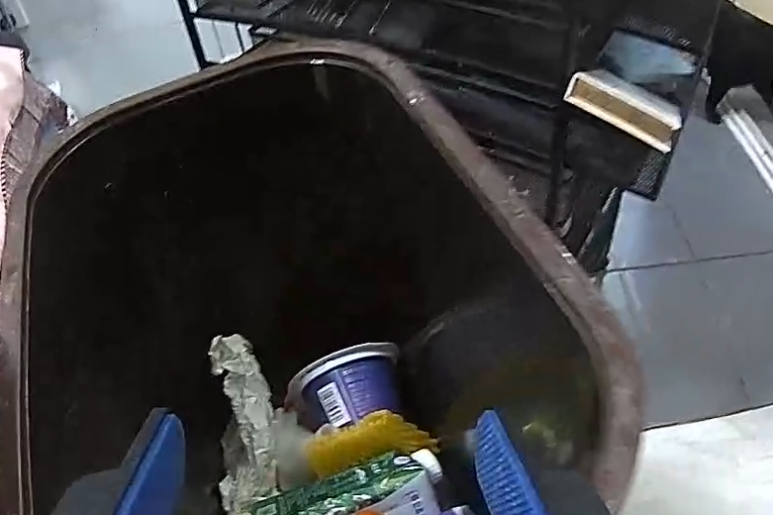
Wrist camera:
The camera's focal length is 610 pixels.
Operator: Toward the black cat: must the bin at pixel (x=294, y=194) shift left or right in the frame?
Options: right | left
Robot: right
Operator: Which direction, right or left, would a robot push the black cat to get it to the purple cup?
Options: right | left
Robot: left
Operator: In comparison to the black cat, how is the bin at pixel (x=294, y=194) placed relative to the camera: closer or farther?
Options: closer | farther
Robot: closer
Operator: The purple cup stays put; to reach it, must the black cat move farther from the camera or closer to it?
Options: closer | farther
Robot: closer
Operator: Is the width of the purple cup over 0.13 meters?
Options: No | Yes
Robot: No
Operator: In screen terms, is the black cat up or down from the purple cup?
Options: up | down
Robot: up
